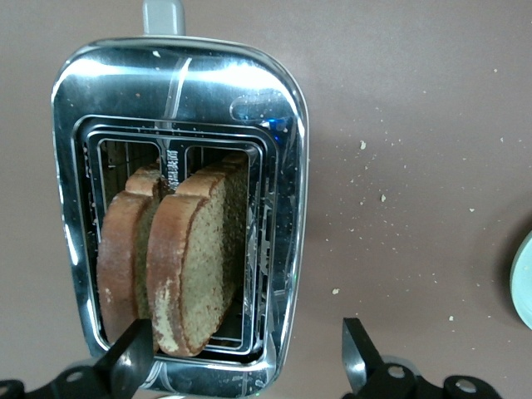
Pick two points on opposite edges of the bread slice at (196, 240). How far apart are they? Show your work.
Physical size ≈ 10.5 cm
Edge pixels: (191, 355), (200, 171)
Size in pixels = √((200 − 191)² + (355 − 171)²) = 184 px
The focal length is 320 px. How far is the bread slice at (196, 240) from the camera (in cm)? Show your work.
Distance from the camera = focal length × physical size ÷ size in pixels = 320 × 10.5 ÷ 184 = 18.3 cm
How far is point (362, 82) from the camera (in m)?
0.33
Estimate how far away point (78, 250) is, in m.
0.21
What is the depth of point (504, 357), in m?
0.42
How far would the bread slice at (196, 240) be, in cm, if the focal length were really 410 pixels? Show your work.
Distance from the camera = focal length × physical size ÷ size in pixels = 410 × 10.5 ÷ 184 = 23.4 cm
